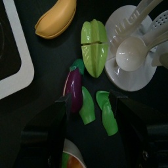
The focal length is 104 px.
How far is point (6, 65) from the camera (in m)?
0.162
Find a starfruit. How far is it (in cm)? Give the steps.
Position in the image: (94, 46)
Edge pixels: (81, 49), (107, 47)
Size in the image = sqrt((107 - 81)**2 + (49 - 47)**2) = 26 px
True size ~ 4.8 cm
Depth = focal length * true size / size in the image = 104 * 4.8 / 26 = 19.2 cm
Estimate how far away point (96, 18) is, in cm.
22.0
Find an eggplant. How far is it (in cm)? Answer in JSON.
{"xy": [73, 88], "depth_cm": 17.8}
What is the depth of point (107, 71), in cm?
21.3
